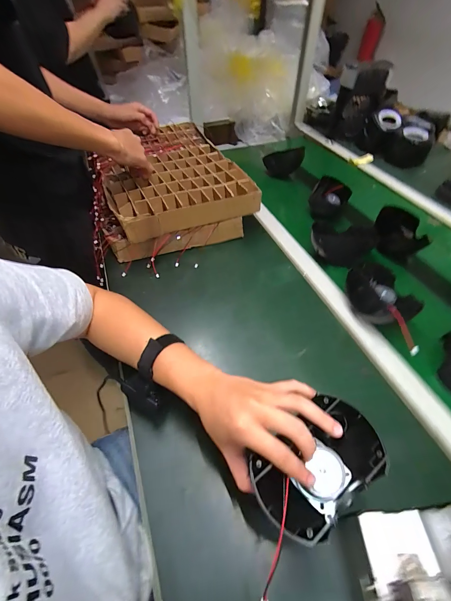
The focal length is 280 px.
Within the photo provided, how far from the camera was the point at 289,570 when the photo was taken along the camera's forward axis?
0.32m

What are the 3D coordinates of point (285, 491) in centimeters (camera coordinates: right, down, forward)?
(5.6, 17.6, 26.0)

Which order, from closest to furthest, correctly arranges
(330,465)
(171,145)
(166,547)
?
(330,465)
(166,547)
(171,145)

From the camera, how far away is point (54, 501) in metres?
0.27

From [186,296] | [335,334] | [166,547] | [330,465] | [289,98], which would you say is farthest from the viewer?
[289,98]

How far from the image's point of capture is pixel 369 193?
1.00m

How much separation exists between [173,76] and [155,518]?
1.46m

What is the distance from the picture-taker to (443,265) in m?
1.04

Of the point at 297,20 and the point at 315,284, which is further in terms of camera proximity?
the point at 297,20

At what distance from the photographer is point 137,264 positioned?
63.5 cm

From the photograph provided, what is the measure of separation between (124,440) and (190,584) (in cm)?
25.4

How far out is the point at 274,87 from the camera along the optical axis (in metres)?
1.18

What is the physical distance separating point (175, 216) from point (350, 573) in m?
0.59

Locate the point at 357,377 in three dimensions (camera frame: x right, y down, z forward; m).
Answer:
(0.214, 0.126, 0.456)

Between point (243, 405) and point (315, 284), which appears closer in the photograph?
point (243, 405)

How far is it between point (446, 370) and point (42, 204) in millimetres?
854

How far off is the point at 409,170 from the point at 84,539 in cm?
128.9

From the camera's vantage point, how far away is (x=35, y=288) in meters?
0.31

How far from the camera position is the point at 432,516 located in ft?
0.89

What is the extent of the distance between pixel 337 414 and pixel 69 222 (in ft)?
2.35

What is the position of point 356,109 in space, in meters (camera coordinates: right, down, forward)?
(0.499, -0.729, 1.074)

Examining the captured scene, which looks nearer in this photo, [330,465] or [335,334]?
[330,465]

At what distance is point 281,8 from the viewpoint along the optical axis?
147.2cm
